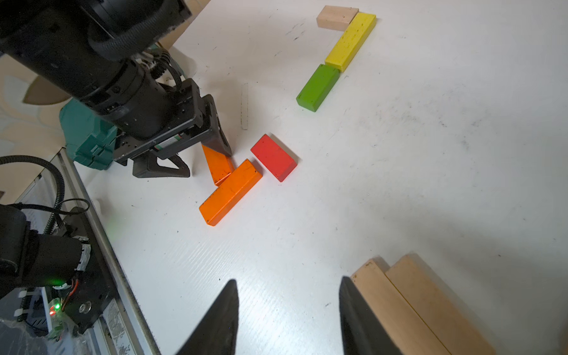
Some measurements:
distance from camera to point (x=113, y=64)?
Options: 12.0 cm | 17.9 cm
17.9 cm
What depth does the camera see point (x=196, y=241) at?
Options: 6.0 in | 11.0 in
11.0 in
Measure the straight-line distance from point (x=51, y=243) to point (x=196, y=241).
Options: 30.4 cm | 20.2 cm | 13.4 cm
20.2 cm
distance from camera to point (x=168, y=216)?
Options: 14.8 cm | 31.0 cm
31.0 cm
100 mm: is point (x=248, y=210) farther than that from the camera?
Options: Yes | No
Yes
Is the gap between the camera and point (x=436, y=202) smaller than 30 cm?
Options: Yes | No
Yes
